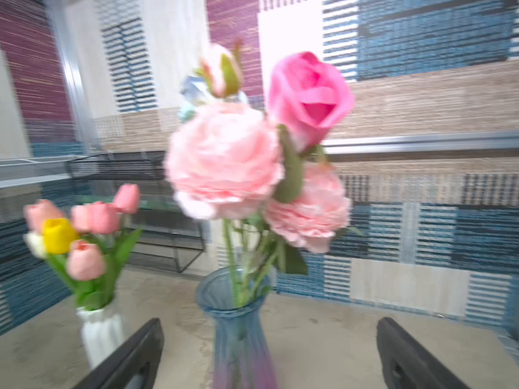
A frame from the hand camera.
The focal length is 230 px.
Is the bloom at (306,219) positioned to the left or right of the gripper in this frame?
right
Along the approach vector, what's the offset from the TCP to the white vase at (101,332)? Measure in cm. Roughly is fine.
17
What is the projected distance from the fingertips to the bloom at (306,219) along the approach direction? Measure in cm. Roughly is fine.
9
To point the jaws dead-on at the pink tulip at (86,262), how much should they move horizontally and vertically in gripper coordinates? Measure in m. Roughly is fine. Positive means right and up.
[-0.21, -0.09]
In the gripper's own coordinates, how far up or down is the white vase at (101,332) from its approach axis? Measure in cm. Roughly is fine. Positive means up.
-24
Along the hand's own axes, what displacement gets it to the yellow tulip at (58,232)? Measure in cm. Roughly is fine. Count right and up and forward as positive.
[-27, -7, 18]
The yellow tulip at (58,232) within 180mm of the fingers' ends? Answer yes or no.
No
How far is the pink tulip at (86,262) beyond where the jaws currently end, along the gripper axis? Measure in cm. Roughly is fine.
14
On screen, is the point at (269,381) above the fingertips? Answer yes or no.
No
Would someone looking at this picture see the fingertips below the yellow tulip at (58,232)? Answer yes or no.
Yes
